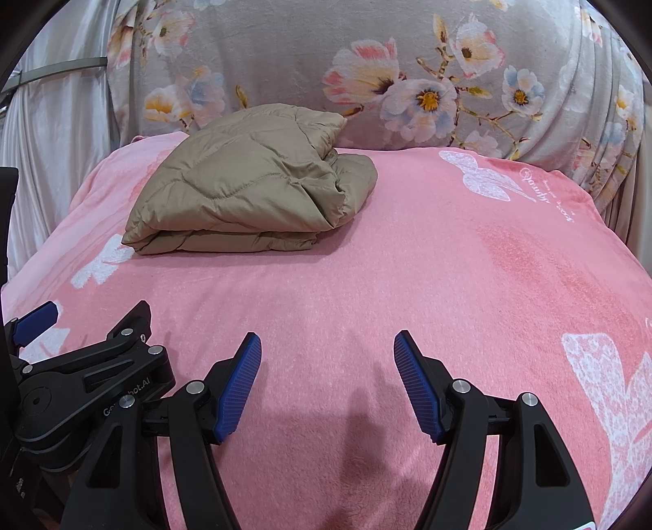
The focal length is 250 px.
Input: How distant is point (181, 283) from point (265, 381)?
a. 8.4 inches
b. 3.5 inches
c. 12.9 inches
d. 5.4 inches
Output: d. 5.4 inches
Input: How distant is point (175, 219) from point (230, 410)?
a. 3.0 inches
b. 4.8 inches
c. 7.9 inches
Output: c. 7.9 inches
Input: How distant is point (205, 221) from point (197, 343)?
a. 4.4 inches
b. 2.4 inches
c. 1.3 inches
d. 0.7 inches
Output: a. 4.4 inches
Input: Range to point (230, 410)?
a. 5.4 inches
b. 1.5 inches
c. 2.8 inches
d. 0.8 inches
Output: c. 2.8 inches
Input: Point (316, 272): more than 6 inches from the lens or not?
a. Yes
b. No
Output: a. Yes
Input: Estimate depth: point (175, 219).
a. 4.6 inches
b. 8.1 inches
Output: b. 8.1 inches
